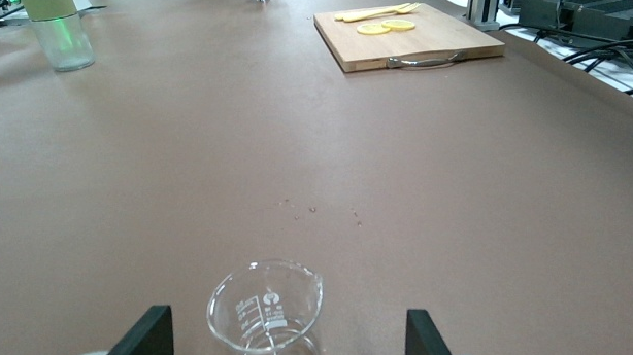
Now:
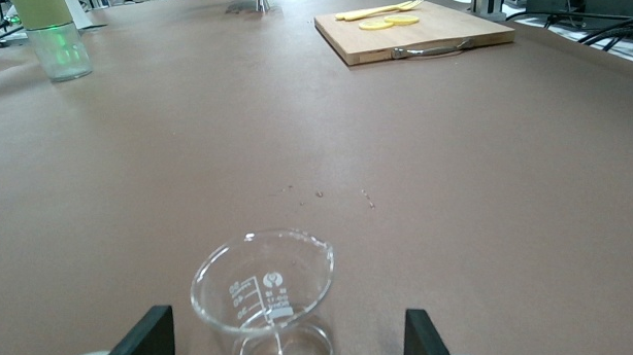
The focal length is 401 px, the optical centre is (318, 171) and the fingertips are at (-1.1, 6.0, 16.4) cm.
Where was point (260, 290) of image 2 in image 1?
[260, 306]
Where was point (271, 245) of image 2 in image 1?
[271, 272]
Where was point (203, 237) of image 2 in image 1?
[204, 245]
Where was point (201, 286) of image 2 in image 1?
[215, 312]
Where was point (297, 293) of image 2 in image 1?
[291, 309]
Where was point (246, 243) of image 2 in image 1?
[251, 270]
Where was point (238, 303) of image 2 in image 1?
[242, 317]
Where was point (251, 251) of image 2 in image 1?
[254, 276]
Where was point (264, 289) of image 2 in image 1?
[264, 306]
